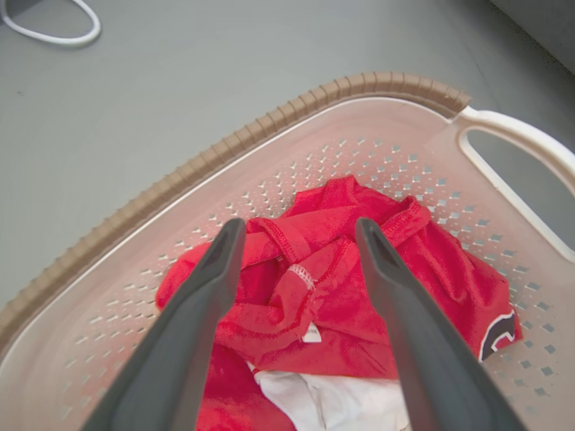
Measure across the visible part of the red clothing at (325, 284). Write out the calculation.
Real size ≈ 13.9 cm
Edges: (294, 204), (361, 376)
Apparent size = √((361 - 294)² + (376 - 204)²) = 185 px
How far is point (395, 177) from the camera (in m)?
0.232
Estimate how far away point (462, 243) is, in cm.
22.1
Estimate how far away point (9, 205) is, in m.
0.294
